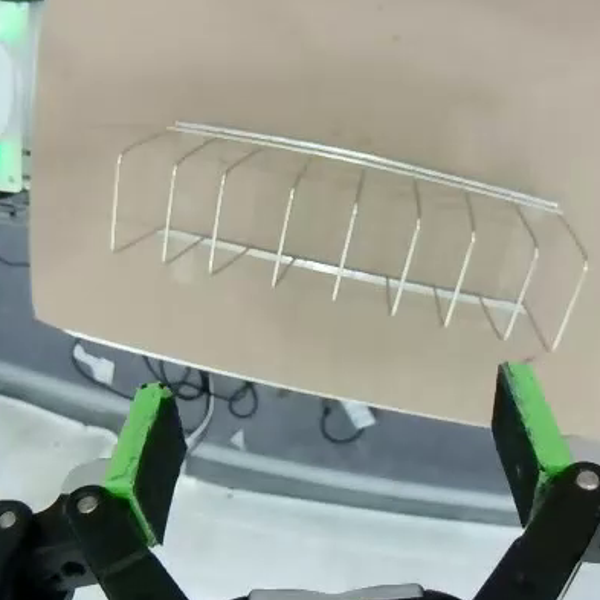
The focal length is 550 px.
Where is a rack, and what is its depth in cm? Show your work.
Position in the image: (347, 194)
Edges: (333, 302), (365, 153)
Size in pixels = sqrt((365 - 333)^2 + (302 - 153)^2) = 152 px
Physical size: about 12.0 cm
Depth = focal length * physical size / size in pixels = 550 * 12.0 / 152 = 43.4 cm
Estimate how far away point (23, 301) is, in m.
1.590
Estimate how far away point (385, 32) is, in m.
0.377
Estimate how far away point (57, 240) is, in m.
0.449
